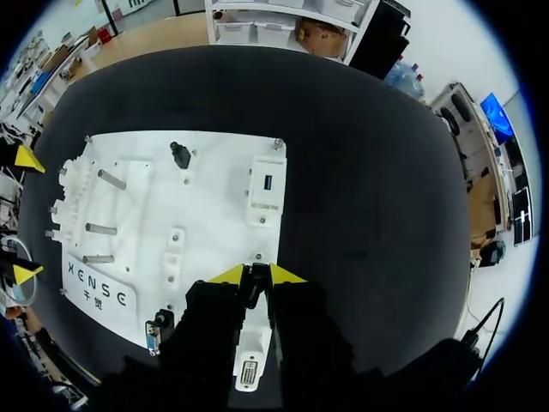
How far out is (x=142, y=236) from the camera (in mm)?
149

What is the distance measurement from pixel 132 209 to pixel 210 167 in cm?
9.4

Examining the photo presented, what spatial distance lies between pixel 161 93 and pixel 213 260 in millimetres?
239

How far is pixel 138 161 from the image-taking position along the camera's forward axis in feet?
0.527

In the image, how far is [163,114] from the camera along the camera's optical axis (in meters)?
0.190

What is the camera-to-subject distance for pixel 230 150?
0.583 ft

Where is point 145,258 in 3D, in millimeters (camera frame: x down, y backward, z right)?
(57, -145, -118)

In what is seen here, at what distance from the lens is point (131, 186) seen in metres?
0.154

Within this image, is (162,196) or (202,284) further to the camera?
(162,196)

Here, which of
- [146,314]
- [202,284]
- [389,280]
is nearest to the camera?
[202,284]

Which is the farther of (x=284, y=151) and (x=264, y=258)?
(x=284, y=151)

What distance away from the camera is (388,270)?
169 millimetres

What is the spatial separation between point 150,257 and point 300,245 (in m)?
0.148

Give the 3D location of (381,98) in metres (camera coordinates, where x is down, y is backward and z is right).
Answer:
(-0.185, -0.237, 0.208)

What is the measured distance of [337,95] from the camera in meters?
0.222

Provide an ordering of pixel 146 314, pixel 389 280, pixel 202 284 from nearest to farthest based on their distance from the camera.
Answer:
pixel 202 284 < pixel 146 314 < pixel 389 280

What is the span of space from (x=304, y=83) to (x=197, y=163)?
19.1cm

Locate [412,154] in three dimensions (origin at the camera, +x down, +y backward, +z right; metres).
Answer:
(-0.076, -0.213, 0.237)

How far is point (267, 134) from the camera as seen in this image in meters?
0.193

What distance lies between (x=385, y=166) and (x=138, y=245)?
12.04 inches

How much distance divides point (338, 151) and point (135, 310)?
290 mm

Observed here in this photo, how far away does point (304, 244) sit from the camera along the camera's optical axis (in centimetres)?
16.8

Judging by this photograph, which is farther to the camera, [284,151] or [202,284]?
[284,151]
